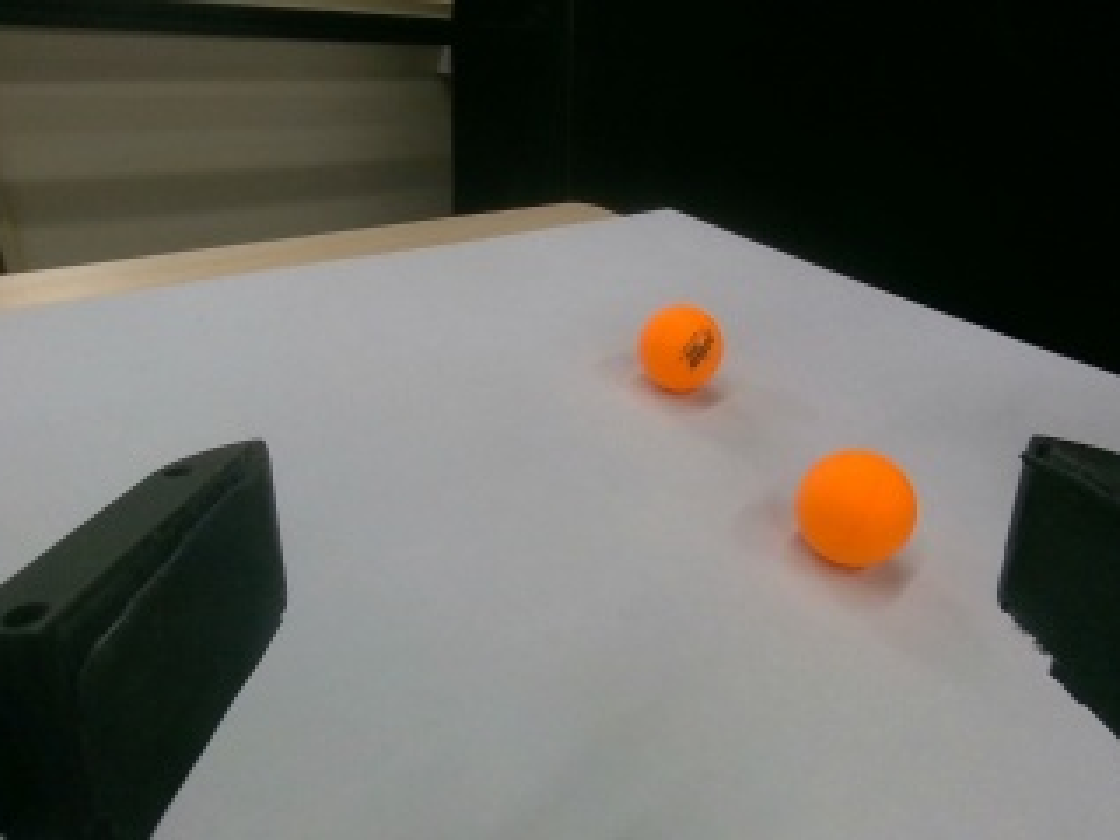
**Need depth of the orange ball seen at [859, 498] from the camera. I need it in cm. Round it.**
approx. 25 cm

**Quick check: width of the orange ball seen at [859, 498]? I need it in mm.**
approx. 38 mm

